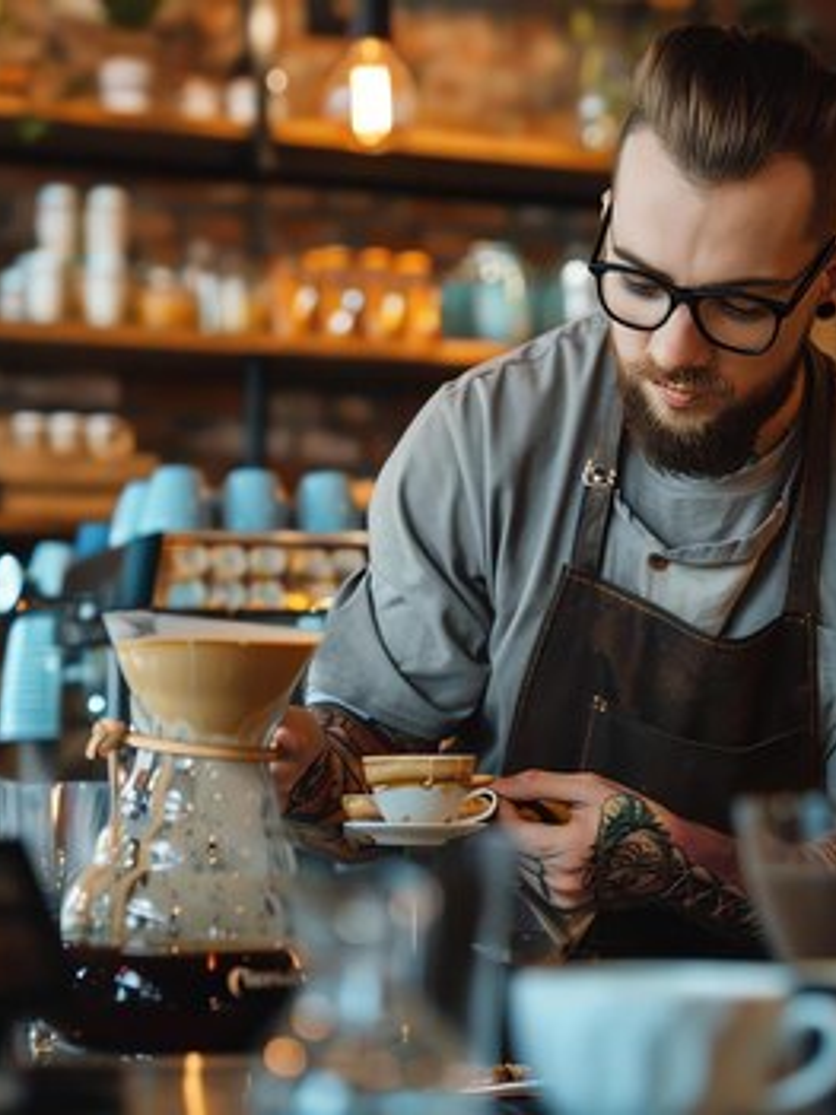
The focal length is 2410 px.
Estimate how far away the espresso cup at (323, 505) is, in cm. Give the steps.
Edges: (327, 468), (327, 533)
Real size ≈ 11.3 cm
Size in pixels = 533 - 468 = 65 px
Distance from the camera = focal length · real size / size in pixels = 2410 · 11.3 / 65 = 419.0 cm
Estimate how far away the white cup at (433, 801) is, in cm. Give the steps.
Edges: (374, 806), (496, 801)
Real size ≈ 9.2 cm
Size in pixels = √((496 - 374)² + (806 - 801)²) = 122 px
Distance from the camera = focal length · real size / size in pixels = 2410 · 9.2 / 122 = 181.7 cm
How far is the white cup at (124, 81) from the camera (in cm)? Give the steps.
Edges: (124, 54), (124, 114)
Real size ≈ 12.6 cm
Size in pixels = 114 - 54 = 60 px
Distance from the camera = focal length · real size / size in pixels = 2410 · 12.6 / 60 = 506.1 cm
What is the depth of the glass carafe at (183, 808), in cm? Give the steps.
Edges: (194, 618), (175, 1053)
Real size ≈ 27.3 cm
Size in pixels = √((194 - 175)² + (1053 - 618)²) = 435 px
Distance from the camera = focal length · real size / size in pixels = 2410 · 27.3 / 435 = 151.2 cm
